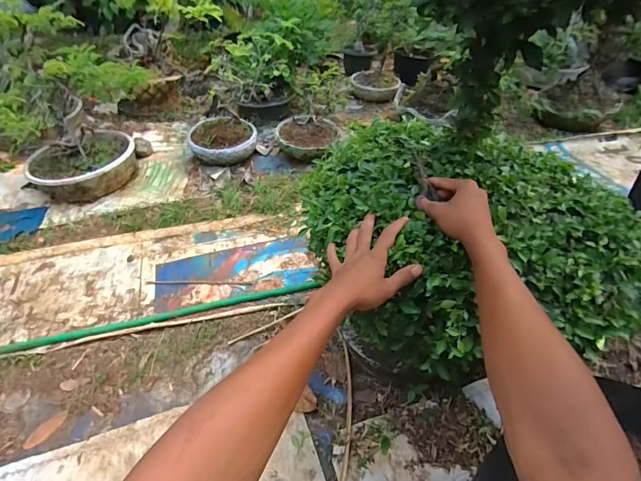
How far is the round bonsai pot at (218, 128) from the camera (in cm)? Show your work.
Edge pixels: (186, 140), (257, 140)
Actual size ≈ 28.3 cm
Size in pixels = 257 - 186 = 71 px
Focal length ≈ 360 px
Distance from the camera = focal length * actual size / size in pixels = 360 * 28.3 / 71 = 143.5 cm
